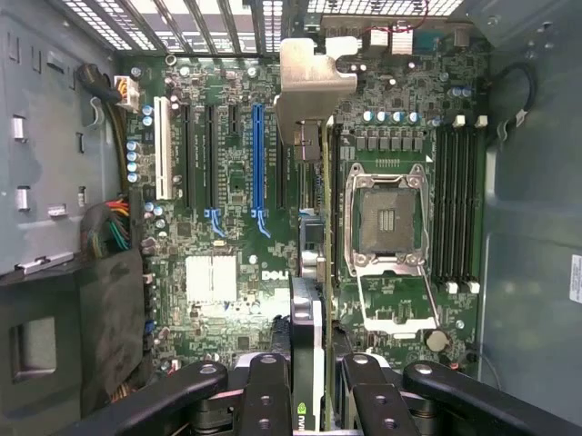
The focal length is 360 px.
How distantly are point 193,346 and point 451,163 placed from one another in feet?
0.95

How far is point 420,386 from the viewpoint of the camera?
9.4cm

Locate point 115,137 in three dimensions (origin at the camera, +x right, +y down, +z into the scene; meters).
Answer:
(-0.151, -0.073, 0.309)

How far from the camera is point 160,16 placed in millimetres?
241

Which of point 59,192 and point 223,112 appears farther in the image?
point 223,112

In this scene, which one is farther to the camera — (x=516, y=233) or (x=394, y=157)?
(x=394, y=157)

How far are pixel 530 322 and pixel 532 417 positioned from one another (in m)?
0.23

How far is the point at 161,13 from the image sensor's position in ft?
0.77

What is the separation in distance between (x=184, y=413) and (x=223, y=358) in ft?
0.85

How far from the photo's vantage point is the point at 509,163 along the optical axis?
0.30m

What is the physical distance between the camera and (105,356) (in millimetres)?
240

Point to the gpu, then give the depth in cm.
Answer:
[306,319], 12.9 cm

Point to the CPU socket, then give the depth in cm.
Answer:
(387, 218), 32.6 cm

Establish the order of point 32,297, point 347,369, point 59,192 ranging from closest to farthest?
point 347,369 → point 32,297 → point 59,192

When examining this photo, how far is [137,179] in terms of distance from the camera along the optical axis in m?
0.31

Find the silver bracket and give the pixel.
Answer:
(314, 82)

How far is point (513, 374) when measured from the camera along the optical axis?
0.29 m

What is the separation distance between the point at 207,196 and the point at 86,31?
0.15 m

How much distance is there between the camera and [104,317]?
235 mm

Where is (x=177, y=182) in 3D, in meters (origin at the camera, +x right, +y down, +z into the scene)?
(-0.098, -0.035, 0.311)
